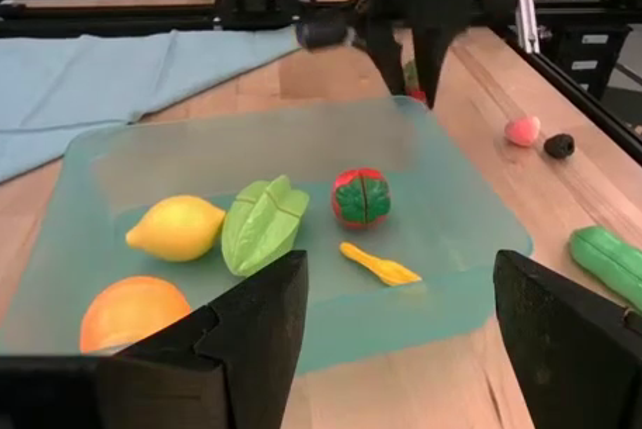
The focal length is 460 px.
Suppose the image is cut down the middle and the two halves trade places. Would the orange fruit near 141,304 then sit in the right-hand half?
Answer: yes
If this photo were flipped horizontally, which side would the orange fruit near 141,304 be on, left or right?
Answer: right
